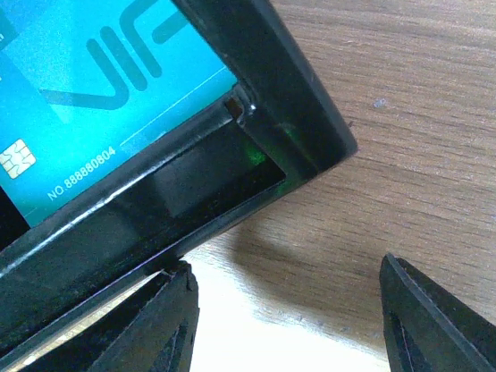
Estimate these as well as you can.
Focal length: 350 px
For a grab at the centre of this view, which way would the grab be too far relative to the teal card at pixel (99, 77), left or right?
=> Right.
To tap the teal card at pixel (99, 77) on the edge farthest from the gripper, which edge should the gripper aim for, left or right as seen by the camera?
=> Left.
